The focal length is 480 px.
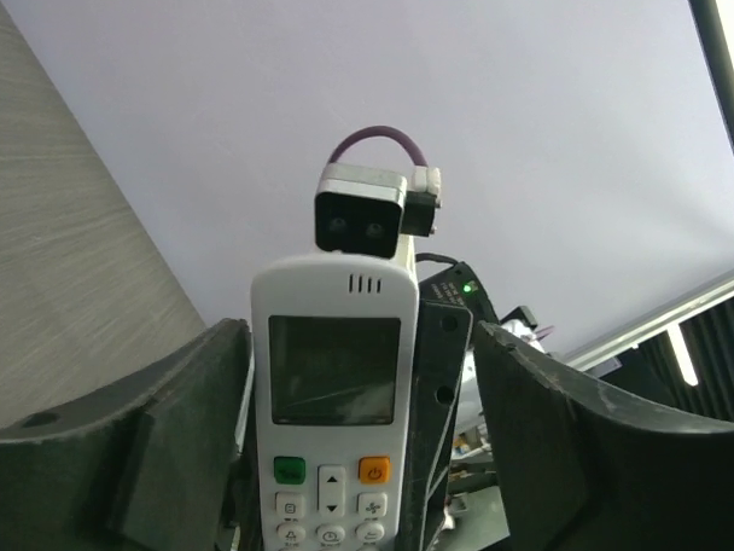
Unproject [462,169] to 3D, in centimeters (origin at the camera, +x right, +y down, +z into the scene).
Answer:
(15.4, -17.0, 75.8)

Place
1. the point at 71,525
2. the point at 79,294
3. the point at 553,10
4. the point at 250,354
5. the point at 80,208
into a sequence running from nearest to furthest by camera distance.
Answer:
the point at 71,525 < the point at 250,354 < the point at 79,294 < the point at 80,208 < the point at 553,10

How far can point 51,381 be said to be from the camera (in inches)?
15.41

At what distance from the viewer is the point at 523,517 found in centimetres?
10.3

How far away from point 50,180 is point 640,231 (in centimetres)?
88.4

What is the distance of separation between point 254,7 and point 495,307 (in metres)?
0.601

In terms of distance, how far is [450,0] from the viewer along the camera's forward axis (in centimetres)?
69.3

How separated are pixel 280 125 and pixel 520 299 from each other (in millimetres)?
491

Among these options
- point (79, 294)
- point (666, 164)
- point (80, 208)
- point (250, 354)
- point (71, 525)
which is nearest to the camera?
point (71, 525)

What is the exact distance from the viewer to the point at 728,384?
3045 millimetres

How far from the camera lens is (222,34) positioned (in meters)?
0.671

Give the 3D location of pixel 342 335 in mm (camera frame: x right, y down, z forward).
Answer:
(-7, 17, 139)

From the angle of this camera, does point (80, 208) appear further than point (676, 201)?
No

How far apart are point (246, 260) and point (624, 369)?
0.804 meters

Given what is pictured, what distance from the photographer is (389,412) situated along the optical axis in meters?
0.149

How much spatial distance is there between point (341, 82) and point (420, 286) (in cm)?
49.8

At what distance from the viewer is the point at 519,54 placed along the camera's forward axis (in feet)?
2.373

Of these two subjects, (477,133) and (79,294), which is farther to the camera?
(477,133)

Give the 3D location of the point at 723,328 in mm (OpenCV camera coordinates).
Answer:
(2233, 329, 2910)

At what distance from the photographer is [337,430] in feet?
0.488

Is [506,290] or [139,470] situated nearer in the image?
[139,470]

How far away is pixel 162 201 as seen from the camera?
71.4 cm

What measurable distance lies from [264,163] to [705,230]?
0.773 metres
